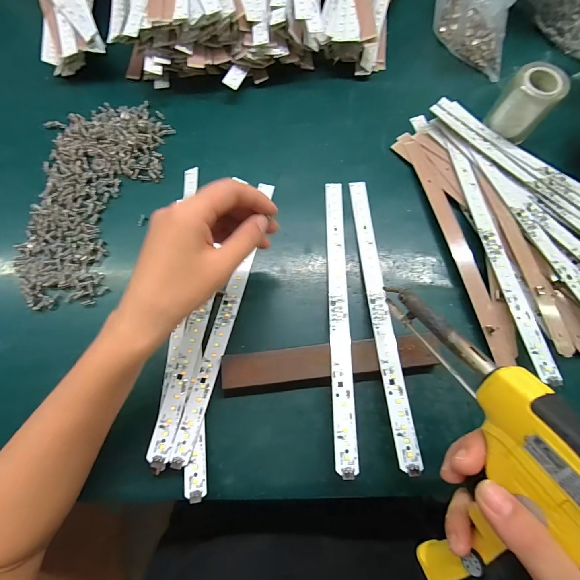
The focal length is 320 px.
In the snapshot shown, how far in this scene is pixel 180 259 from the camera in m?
0.201

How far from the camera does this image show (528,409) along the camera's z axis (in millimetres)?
165

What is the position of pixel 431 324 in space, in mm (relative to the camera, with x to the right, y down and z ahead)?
(99, 24, 226)

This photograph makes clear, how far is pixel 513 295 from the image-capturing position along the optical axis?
0.996ft

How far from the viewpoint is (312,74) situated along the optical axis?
41.4 cm

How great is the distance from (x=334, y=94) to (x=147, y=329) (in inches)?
14.35

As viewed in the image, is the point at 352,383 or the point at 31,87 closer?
the point at 352,383

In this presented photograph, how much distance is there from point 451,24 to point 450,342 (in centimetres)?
45.8

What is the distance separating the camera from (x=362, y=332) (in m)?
0.315

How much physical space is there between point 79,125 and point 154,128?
0.086 m

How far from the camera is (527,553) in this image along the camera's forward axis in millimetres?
151

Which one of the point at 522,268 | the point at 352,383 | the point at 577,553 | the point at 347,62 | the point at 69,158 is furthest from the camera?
the point at 347,62

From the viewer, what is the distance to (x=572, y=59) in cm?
43.6

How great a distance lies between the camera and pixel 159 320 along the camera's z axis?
20.9 centimetres

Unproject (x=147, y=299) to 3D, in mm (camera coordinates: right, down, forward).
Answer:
(-90, 6, 203)

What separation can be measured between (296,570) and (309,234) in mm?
350

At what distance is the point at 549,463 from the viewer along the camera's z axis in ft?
0.514

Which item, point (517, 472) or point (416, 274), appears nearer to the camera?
point (517, 472)

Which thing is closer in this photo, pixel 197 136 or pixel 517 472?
pixel 517 472

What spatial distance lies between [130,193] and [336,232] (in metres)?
0.232

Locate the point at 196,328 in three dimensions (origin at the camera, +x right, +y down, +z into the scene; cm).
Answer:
(-8.8, 3.7, 30.5)

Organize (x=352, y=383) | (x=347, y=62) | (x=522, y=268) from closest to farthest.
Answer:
(x=352, y=383)
(x=522, y=268)
(x=347, y=62)

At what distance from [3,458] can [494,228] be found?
17.75 inches
